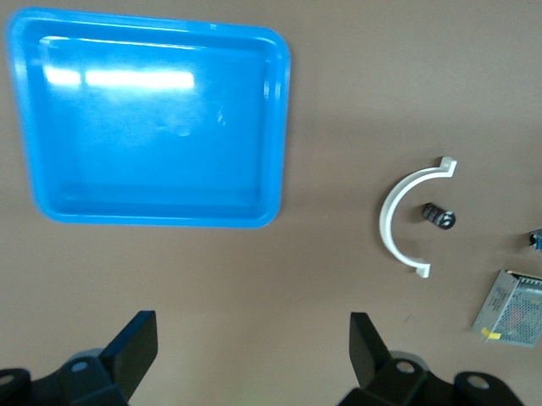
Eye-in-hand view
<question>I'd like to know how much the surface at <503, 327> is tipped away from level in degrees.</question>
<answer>Approximately 1°</answer>
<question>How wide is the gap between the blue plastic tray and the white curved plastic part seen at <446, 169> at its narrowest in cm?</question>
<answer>Approximately 16.1 centimetres</answer>
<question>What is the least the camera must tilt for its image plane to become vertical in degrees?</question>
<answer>Approximately 72°</answer>
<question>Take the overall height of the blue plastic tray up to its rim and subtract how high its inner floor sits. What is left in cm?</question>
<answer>Approximately 2.5 centimetres</answer>
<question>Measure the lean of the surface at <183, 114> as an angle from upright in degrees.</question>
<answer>Approximately 90°</answer>
